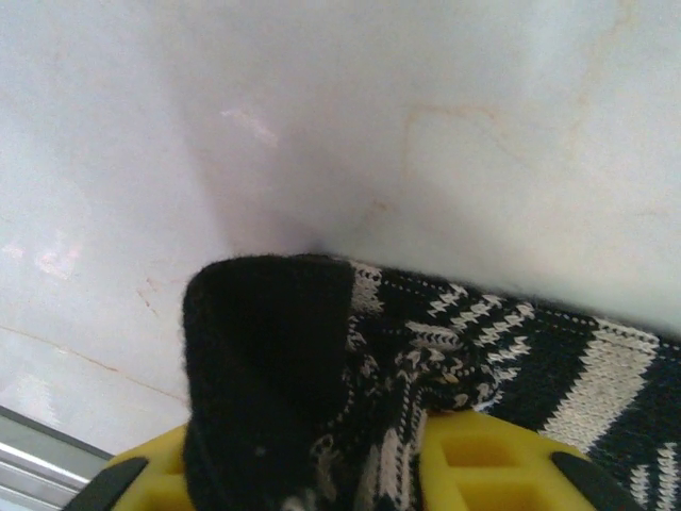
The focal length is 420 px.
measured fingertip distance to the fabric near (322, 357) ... 28 mm.
